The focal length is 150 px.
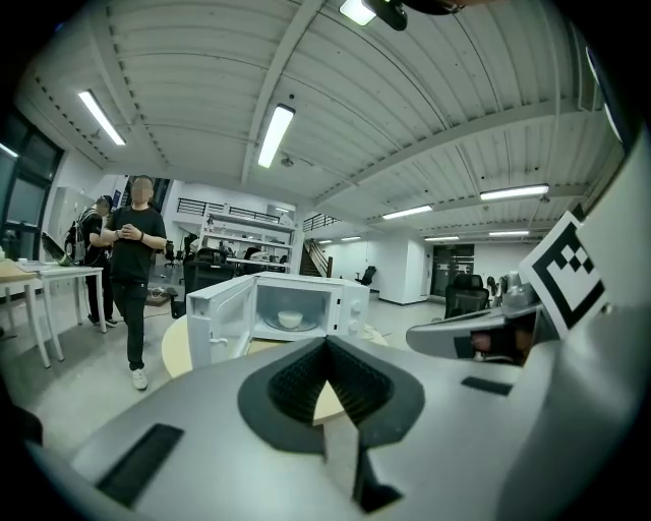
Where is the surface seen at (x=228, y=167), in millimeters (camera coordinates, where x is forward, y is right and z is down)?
(2664, -2038, -1934)

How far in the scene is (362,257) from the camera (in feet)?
19.163

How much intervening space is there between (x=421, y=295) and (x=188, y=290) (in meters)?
6.514

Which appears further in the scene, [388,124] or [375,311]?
[375,311]

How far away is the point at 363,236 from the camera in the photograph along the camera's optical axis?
5.912 metres

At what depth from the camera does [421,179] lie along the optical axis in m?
2.521

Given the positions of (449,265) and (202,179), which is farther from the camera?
(449,265)

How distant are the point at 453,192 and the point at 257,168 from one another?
418.8 centimetres

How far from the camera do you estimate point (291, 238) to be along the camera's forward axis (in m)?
3.807

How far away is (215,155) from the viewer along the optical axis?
7.315ft

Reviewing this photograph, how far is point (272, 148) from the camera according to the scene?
1744 millimetres

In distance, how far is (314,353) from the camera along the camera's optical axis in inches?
3.65

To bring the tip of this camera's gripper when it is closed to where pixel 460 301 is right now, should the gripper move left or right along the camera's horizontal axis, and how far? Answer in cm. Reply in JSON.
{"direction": "right", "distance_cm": 157.5}

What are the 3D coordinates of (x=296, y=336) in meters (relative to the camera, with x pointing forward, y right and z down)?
(0.562, -0.111, 0.306)

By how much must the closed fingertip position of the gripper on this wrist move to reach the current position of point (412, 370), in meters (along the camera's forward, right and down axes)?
(-0.056, 0.031, -0.004)

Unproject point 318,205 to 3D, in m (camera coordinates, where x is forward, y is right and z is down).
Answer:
(3.961, -0.157, -1.427)

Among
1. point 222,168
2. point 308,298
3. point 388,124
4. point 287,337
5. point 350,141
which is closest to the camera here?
point 287,337

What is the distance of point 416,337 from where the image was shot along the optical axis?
0.134m

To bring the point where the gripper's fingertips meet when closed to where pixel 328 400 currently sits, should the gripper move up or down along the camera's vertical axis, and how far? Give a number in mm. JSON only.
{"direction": "down", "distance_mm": 284}

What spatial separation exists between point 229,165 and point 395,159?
3141mm

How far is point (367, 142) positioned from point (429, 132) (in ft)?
2.908

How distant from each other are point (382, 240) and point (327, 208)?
8.327 feet

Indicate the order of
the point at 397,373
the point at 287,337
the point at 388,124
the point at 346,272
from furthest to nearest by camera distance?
the point at 346,272
the point at 388,124
the point at 287,337
the point at 397,373

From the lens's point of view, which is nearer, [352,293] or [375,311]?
[352,293]

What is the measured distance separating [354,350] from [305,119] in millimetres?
2413

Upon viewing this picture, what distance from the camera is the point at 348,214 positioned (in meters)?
4.729

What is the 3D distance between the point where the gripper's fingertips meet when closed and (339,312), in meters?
0.508
